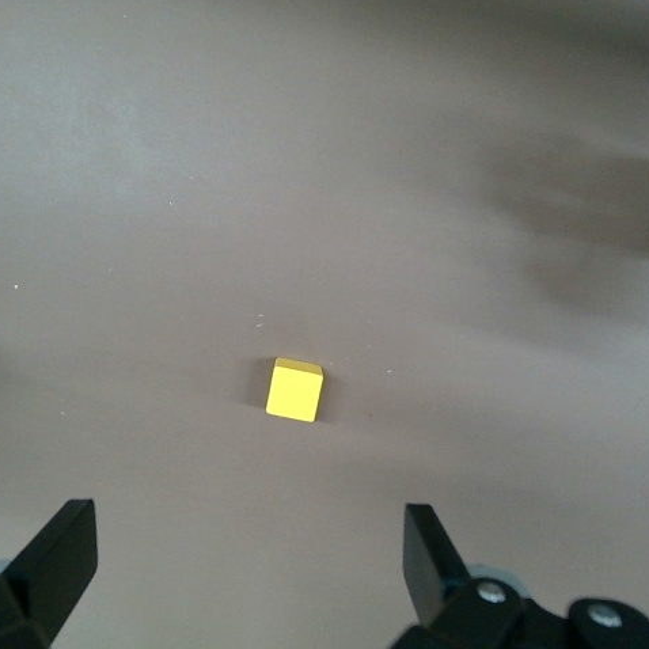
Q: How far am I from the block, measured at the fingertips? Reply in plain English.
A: The distance separating the block from the fingertips is 358 millimeters.
